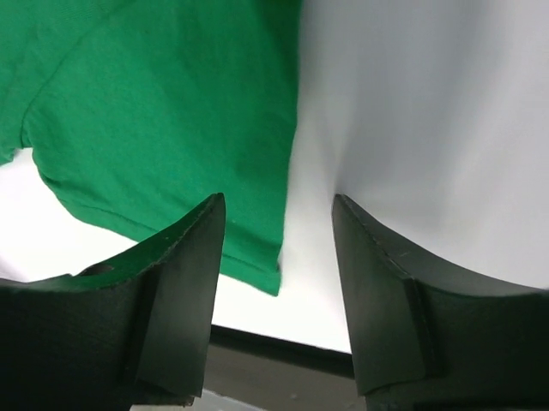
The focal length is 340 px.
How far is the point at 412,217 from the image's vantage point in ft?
0.487

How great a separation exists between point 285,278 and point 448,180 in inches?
4.32

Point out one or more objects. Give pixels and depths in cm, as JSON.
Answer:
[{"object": "green fabric", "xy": [171, 111], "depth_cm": 16.5}]

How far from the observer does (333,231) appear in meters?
0.170

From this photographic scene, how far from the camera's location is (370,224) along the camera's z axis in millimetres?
110

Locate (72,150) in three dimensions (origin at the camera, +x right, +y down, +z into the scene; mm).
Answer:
(-131, -26, 218)

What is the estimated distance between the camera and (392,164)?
0.457 feet

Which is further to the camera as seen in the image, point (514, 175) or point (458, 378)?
point (514, 175)

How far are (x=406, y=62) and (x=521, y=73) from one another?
0.119 feet

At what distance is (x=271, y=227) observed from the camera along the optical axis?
0.599ft

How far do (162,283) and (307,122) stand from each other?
0.092 m

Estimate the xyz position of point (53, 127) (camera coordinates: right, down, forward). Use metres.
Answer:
(-0.137, -0.040, 0.209)

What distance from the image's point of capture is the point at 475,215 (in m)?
0.136

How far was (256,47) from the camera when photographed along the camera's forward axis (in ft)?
0.434

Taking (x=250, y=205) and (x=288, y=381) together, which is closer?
(x=250, y=205)

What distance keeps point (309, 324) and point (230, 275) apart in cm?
6.1

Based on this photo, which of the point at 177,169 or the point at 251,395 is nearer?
the point at 177,169

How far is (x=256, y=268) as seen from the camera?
206 millimetres
